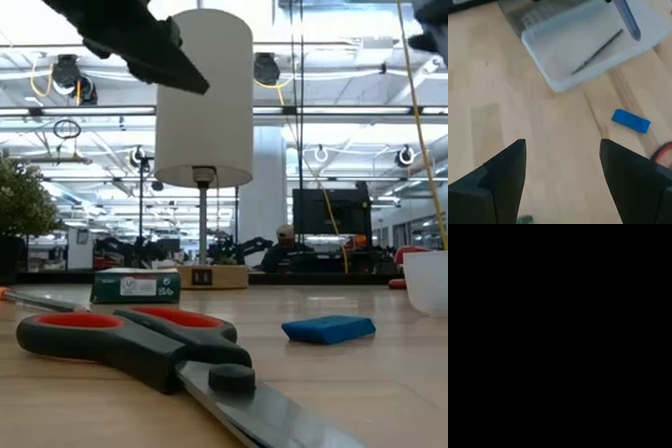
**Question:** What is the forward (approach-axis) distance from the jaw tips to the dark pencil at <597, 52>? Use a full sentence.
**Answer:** Measured along the approach axis, the fingertips are short of the dark pencil at <597, 52> by 268 mm.

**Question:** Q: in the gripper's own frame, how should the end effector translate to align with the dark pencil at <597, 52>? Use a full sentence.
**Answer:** To face the dark pencil at <597, 52> head-on, the hand should translate 78 mm to the right and 36 mm up.

